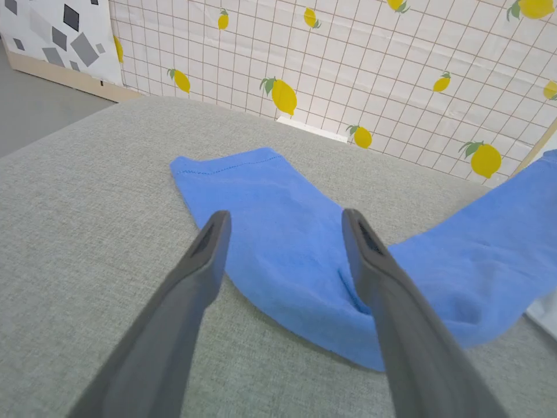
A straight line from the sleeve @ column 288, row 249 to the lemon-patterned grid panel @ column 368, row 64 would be 70.0 cm long.
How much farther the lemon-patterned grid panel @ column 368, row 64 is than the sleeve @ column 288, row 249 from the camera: 52.9 cm.
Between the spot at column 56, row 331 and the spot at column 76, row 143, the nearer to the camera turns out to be the spot at column 56, row 331.
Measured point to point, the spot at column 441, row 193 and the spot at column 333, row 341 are 21.9 cm apart.
